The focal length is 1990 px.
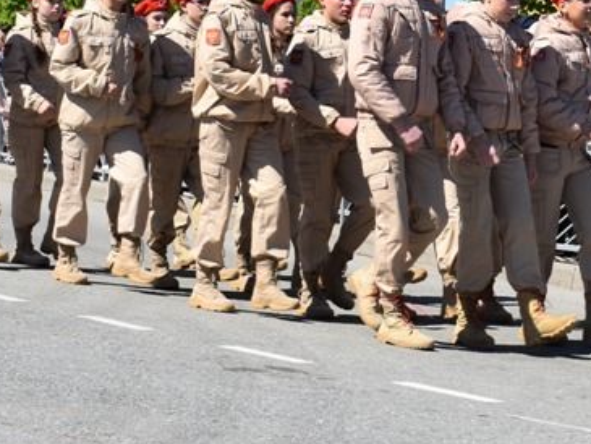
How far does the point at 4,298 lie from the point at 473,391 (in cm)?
351

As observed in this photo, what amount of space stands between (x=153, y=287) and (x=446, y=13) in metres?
2.88

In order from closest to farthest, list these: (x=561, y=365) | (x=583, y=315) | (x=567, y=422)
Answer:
1. (x=567, y=422)
2. (x=561, y=365)
3. (x=583, y=315)

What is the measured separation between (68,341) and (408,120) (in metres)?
2.08

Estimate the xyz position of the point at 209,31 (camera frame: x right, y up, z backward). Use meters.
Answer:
(-0.48, 1.07, -11.32)

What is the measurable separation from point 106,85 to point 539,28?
2.81m

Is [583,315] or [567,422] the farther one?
[583,315]

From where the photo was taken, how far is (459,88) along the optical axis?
412 inches

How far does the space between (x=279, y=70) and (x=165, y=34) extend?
1.36m

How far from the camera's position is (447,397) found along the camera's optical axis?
863cm

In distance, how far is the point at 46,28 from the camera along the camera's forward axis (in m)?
14.0

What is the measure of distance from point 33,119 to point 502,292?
344cm

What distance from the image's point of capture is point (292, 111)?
11.3 m

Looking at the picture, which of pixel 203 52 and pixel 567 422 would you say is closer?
pixel 567 422

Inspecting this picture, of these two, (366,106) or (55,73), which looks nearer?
(366,106)

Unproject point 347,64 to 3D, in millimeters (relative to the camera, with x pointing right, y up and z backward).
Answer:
(281, 861, -10877)

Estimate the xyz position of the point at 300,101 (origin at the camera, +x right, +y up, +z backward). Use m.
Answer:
(0.03, 0.69, -11.40)

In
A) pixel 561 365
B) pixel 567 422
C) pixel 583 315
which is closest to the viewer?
pixel 567 422

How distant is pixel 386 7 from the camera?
10.3 meters

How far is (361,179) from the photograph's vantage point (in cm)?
1165

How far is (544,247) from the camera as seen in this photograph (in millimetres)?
11317

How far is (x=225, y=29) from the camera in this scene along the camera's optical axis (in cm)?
1135

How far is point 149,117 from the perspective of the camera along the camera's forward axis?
1277cm
